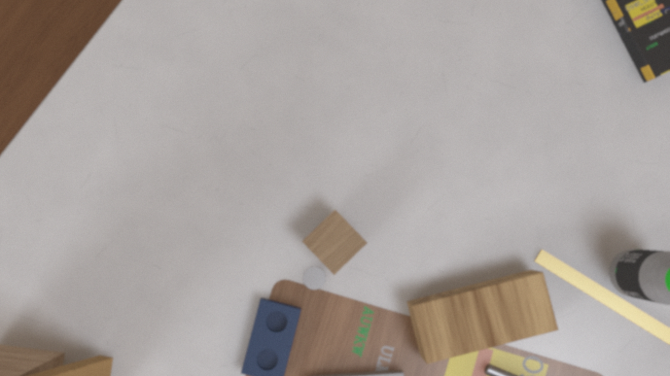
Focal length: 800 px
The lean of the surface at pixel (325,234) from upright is 90 deg.
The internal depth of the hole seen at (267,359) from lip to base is 7 mm.
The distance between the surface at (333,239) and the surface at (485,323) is 155 mm.
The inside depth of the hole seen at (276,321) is 9 mm.
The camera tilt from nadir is 3 deg.
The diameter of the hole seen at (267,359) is 20 mm.
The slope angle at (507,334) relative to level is 0 deg.
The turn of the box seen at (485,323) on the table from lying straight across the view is 14 deg.
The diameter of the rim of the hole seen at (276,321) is 20 mm.
